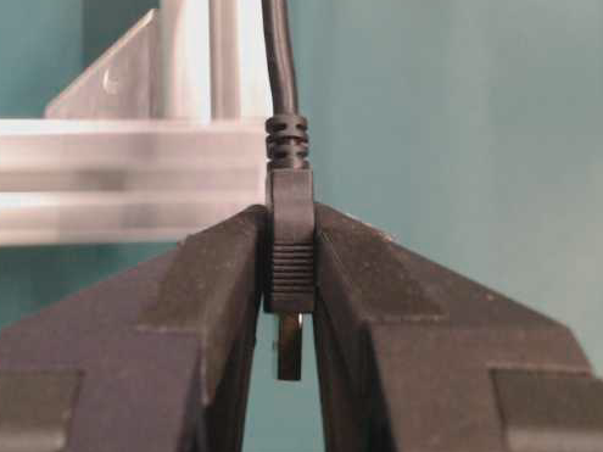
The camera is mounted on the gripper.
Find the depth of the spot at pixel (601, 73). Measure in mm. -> 248
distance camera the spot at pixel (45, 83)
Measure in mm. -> 215
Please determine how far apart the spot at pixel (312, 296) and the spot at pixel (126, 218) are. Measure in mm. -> 72
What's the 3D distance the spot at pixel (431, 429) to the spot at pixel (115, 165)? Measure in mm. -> 142
